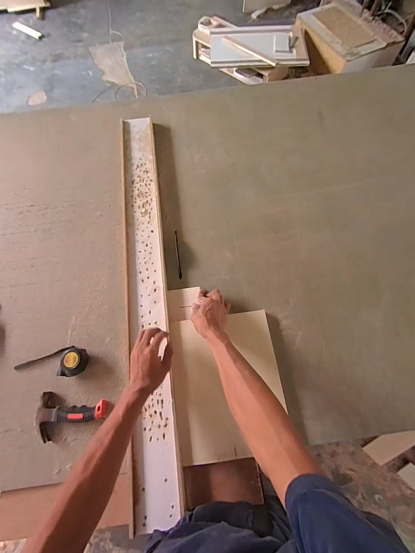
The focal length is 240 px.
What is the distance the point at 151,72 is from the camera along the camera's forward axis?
2.050m

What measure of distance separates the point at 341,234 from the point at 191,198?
463mm

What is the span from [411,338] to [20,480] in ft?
3.146

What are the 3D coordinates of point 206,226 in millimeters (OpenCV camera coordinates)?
(-6, -148, 734)

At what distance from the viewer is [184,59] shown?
6.866 feet

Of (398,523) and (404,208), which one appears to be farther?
(398,523)

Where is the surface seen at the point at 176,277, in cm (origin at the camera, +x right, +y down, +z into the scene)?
(-8.9, 0.4, 68.5)

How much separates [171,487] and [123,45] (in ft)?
9.692

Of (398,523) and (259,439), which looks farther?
(398,523)

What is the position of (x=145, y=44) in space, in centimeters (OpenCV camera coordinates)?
(-52.7, -196.4, 209.0)

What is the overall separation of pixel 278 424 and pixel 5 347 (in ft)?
2.237

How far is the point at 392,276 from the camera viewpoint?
0.674 metres

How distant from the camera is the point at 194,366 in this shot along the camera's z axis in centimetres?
58.5

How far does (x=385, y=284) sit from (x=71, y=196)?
3.204ft

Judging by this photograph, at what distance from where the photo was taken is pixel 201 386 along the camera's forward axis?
1.872 feet

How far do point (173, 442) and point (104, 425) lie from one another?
6.93 inches

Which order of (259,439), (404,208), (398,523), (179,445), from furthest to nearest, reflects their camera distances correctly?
(398,523) > (404,208) > (179,445) > (259,439)

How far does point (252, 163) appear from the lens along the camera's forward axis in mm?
810

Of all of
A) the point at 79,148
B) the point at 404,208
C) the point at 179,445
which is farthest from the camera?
the point at 79,148

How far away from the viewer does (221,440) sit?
0.531 m

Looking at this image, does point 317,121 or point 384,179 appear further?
point 317,121

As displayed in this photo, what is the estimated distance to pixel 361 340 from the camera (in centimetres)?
62.1

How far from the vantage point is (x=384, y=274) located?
678mm
